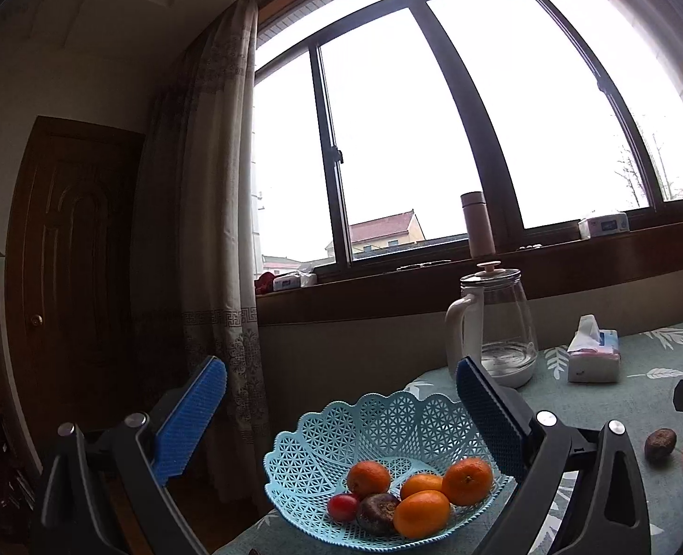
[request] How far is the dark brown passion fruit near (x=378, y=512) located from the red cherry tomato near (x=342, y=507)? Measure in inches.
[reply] 1.3 in
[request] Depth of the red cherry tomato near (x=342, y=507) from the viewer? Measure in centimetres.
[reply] 17.8 cm
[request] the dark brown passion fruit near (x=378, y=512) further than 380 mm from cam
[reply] nope
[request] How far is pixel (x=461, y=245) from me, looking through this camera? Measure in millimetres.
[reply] 766 mm
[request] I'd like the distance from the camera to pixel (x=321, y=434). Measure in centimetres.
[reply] 28.2 cm
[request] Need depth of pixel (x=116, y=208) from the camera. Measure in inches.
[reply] 48.9 in
